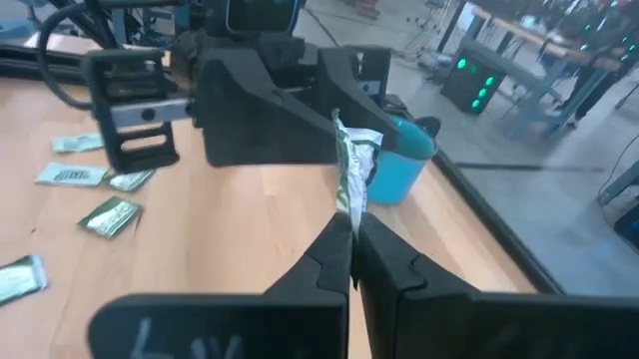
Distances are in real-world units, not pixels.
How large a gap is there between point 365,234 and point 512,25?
3758 mm

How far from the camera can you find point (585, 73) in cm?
294.3

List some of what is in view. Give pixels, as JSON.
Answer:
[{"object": "single crumpled green-and-white sachet", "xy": [354, 170]}]

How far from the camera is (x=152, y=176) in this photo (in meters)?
0.395

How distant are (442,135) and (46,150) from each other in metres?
2.785

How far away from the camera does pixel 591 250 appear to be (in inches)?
80.71

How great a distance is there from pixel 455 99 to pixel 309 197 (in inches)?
133.26

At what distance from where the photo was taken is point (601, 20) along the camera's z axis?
2.767 metres

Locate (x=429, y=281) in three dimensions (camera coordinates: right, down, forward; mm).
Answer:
(21, 20, 62)

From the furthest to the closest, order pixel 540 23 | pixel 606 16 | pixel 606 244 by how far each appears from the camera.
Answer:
pixel 540 23 > pixel 606 16 > pixel 606 244

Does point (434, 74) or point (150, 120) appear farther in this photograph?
point (434, 74)

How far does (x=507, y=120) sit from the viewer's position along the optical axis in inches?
128.96

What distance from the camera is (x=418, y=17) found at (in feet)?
13.471

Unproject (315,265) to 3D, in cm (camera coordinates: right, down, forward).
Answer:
(-0.1, 1.8, 6.8)

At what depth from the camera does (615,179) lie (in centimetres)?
272.9

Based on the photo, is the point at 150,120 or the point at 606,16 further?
the point at 606,16

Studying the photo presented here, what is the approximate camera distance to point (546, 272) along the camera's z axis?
0.430 m

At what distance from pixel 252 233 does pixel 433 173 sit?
1.165 ft
